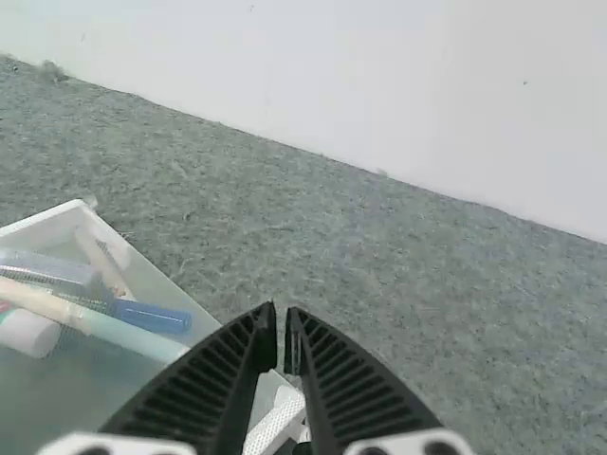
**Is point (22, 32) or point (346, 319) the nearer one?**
Point (346, 319)

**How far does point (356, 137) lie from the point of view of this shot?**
19.5 in

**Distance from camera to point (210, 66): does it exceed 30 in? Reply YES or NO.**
NO

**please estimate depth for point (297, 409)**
9.5 in

